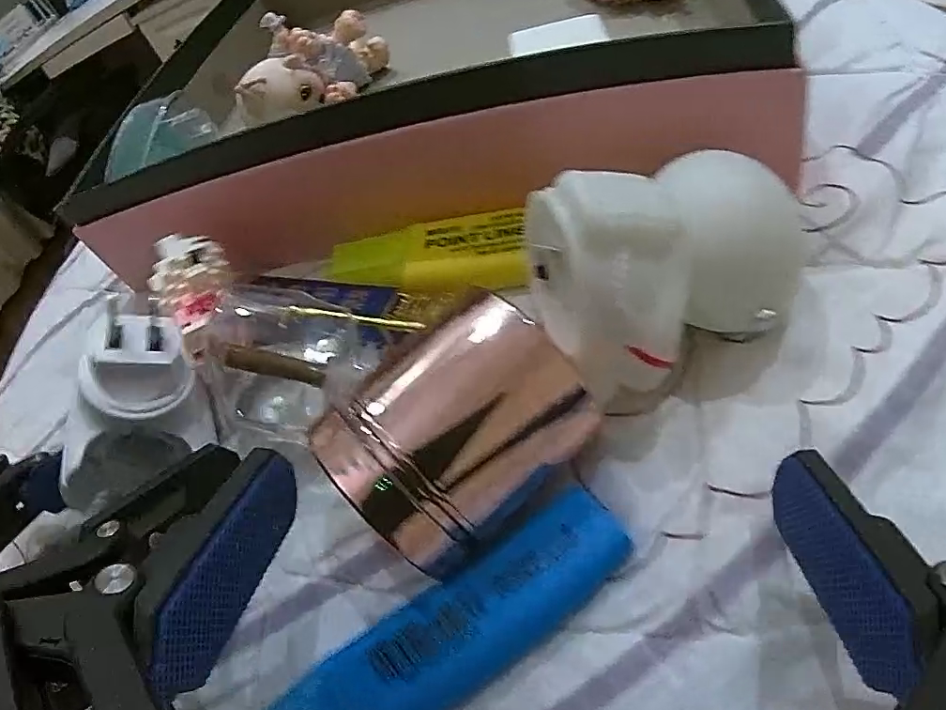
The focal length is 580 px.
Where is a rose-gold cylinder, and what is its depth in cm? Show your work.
Position in the image: (458, 418)
Opposite edges: (356, 509), (554, 345)
Size in pixels = sqrt((554 - 356)**2 + (509 - 345)**2) = 257 px
True size ~ 5.0 cm
Depth = focal length * true size / size in pixels = 580 * 5.0 / 257 = 11.3 cm
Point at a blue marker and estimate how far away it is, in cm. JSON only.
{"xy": [448, 626], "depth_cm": 10.7}
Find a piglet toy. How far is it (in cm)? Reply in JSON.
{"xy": [281, 84], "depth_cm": 22.3}
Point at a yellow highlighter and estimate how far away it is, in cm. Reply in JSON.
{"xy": [430, 250], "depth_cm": 17.2}
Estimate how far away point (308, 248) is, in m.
0.195
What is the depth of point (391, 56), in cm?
27.7
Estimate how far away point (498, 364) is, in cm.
11.3
